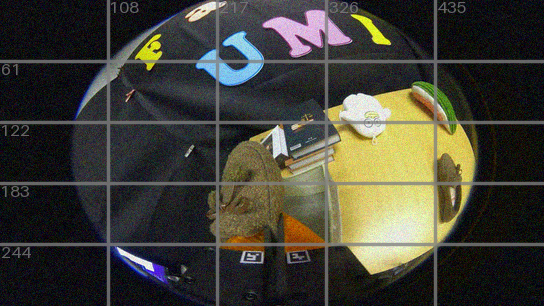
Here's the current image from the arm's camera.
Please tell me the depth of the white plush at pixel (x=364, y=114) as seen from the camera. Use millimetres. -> 373
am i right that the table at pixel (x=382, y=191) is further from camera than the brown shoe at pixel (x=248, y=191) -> yes
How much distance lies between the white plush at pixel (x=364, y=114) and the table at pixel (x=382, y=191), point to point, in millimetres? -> 283
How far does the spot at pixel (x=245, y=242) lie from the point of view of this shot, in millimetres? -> 84
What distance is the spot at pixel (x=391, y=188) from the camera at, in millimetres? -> 287
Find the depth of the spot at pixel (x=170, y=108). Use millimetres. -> 674
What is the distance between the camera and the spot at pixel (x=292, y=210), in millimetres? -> 437
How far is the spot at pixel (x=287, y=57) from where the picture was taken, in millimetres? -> 482
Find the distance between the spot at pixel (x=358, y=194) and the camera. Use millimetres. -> 349
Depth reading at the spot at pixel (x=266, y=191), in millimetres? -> 129
